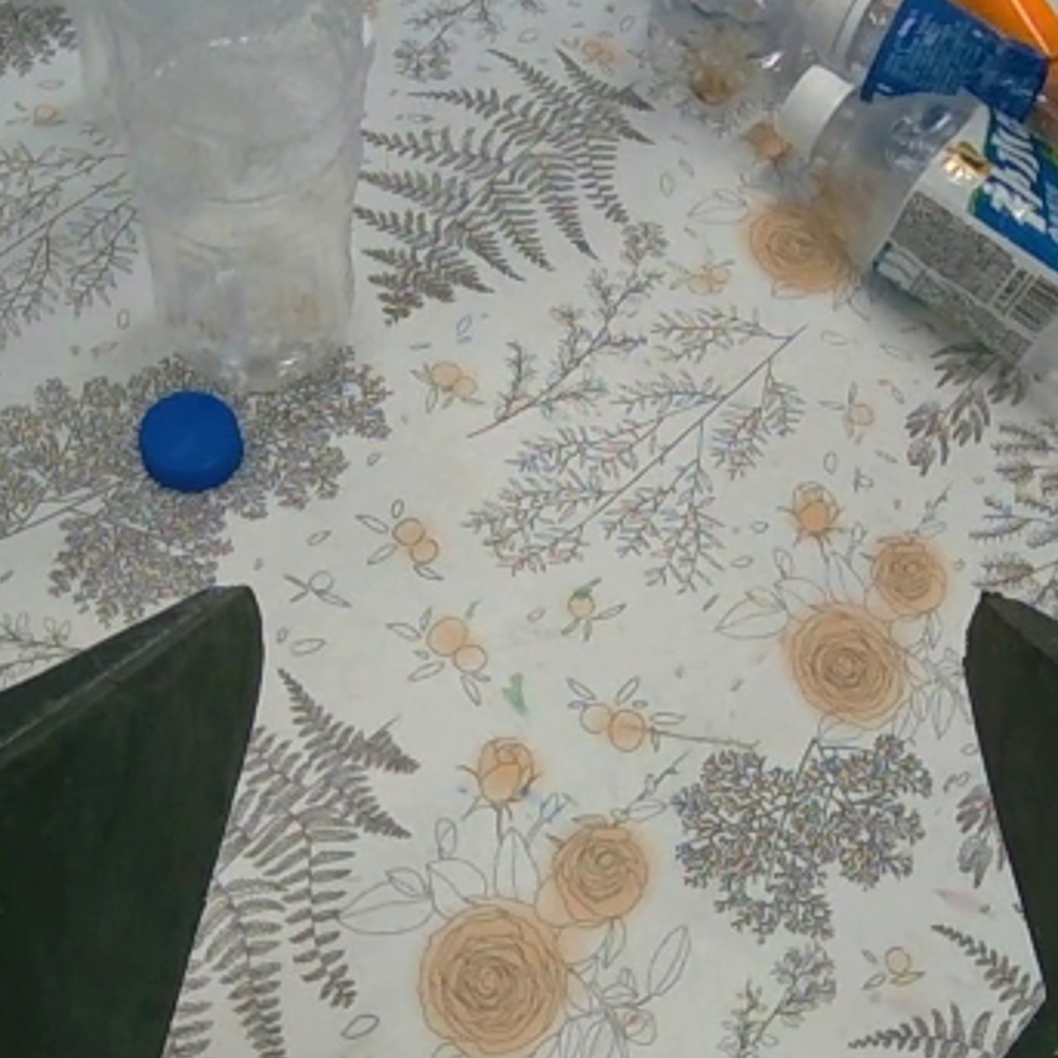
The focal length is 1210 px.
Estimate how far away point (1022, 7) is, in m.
0.538
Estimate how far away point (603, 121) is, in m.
0.486
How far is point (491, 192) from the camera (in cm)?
45.6
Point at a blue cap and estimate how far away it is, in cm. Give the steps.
Location: (189, 436)
Edge pixels: (140, 442), (242, 442)
Span in pixels = 242 - 140 = 102 px
True span ~ 2.9 cm
Depth = focal length * true span / span in pixels = 1210 * 2.9 / 102 = 34.4 cm
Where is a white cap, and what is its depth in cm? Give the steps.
Location: (818, 94)
Edge pixels: (787, 140), (834, 75)
Span in pixels = sqrt((834 - 787)**2 + (140 - 75)**2) = 80 px
True span ~ 2.9 cm
Depth = focal length * true span / span in pixels = 1210 * 2.9 / 80 = 43.9 cm
